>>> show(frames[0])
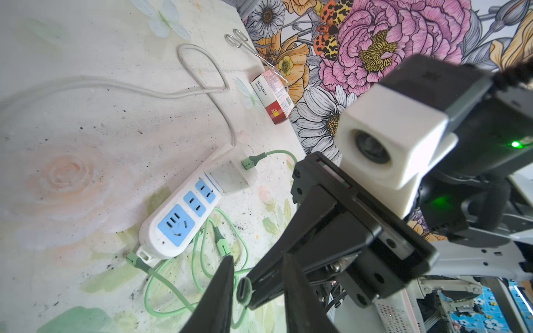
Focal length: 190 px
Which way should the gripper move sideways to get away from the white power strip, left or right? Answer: right
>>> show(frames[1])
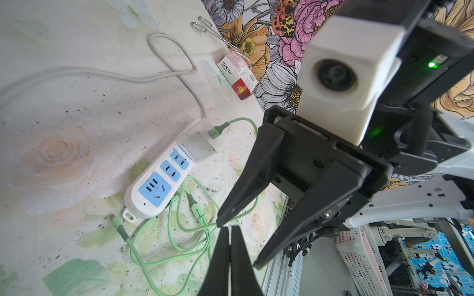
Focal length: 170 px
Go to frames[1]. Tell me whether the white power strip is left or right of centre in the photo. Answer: left
